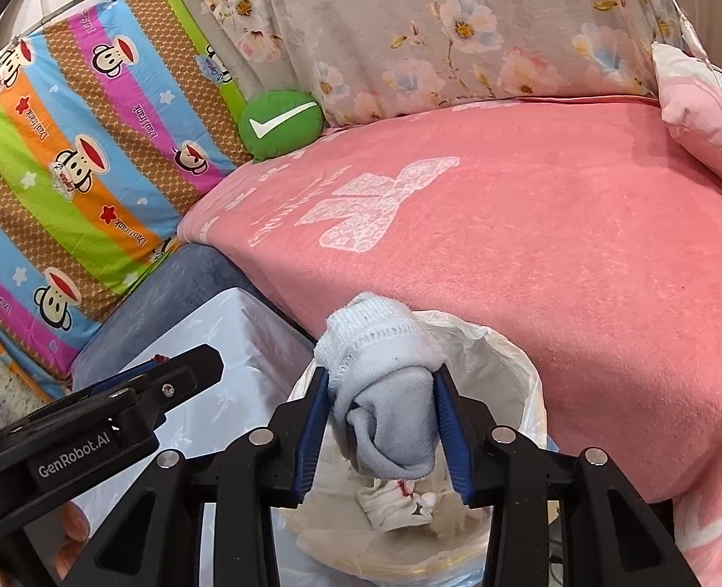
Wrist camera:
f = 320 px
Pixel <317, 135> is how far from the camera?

About 45.7 inches.

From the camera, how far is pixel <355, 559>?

About 6.7 inches.

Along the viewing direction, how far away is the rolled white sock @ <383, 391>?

About 3.9 inches.

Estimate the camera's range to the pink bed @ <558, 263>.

About 10.3 inches.

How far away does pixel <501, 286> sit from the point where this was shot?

About 10.8 inches.

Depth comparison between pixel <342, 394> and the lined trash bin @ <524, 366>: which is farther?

The lined trash bin @ <524, 366>.

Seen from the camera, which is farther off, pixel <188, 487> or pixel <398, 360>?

Pixel <398, 360>.

